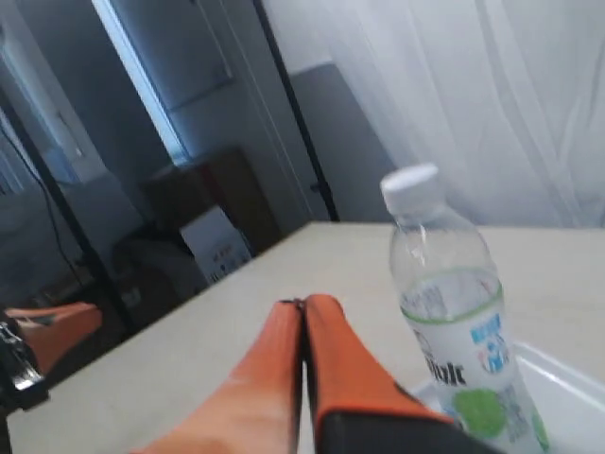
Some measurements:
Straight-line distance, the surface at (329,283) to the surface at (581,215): 0.411 meters.
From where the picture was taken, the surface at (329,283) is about 0.840 meters away.
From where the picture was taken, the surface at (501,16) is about 0.687 meters away.
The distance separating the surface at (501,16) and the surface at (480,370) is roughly 0.569 meters.
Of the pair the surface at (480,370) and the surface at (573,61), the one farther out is the surface at (573,61).
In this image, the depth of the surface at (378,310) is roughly 0.676 meters.
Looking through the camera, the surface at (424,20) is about 0.795 meters away.
